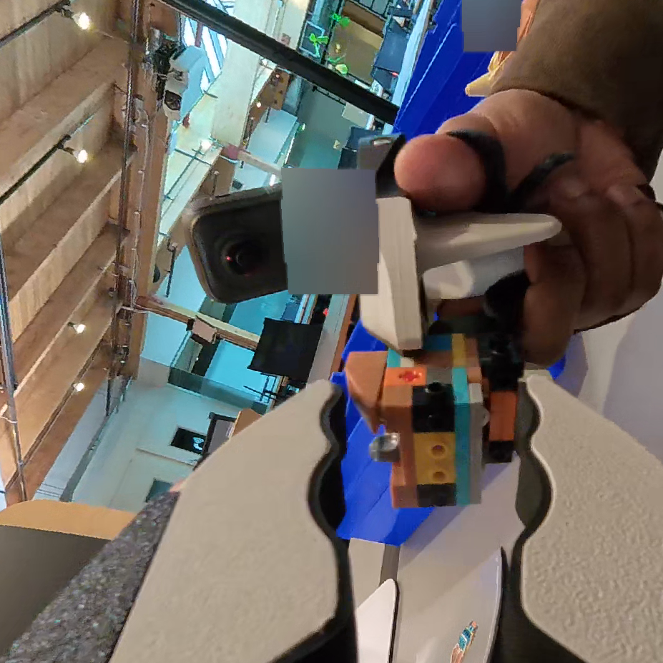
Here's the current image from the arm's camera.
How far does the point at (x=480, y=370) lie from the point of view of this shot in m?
0.137

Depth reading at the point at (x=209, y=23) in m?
1.599

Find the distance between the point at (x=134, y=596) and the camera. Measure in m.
0.076

